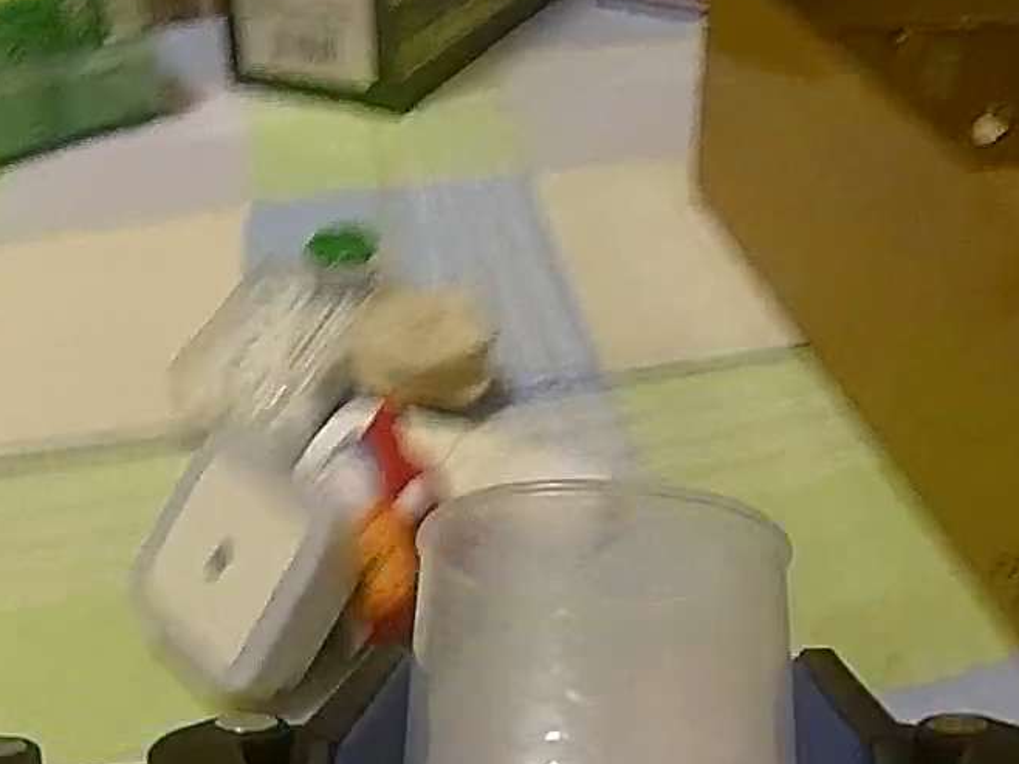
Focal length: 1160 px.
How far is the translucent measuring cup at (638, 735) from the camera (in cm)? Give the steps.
Real size: about 4.6 cm
Edges: (409, 735), (790, 735)
Apparent size = 790 - 409 = 381 px
Distance from the camera = focal length * real size / apparent size = 1160 * 4.6 / 381 = 14.0 cm
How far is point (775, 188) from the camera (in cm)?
48.0
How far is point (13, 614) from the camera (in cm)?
34.6
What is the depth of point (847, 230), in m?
0.421
